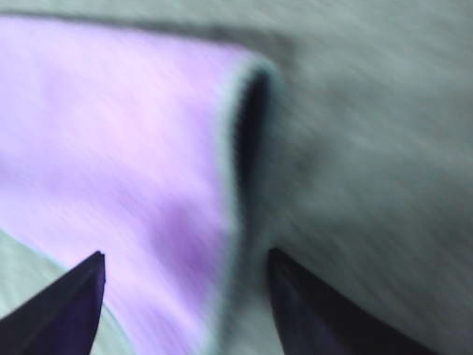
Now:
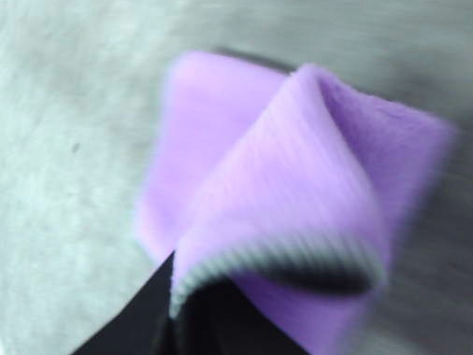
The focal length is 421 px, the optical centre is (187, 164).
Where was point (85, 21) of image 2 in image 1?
out of view
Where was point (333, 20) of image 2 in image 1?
out of view
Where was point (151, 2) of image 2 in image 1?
out of view
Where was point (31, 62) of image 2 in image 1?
out of view
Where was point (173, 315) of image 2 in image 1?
on the gripper
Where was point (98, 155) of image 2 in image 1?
out of view
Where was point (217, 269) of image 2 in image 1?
moved
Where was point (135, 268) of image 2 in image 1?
out of view
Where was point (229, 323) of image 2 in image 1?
on the gripper
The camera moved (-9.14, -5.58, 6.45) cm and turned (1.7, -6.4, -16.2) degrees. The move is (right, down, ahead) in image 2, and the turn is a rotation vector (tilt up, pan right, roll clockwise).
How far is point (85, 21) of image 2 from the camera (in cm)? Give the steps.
In image 1: out of view, so can't triangulate
Estimated depth ≈ 37.3 cm
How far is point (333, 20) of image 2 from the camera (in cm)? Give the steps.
In image 1: out of view, so can't triangulate
Estimated depth ≈ 17.7 cm
